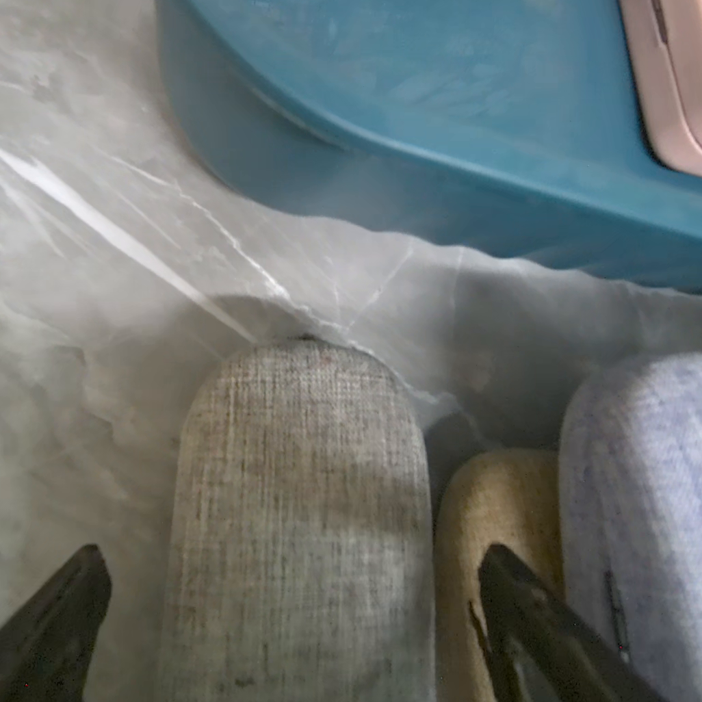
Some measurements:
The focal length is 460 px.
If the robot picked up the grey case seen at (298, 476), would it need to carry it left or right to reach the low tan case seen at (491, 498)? right
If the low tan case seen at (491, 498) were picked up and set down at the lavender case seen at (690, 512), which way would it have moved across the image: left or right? right
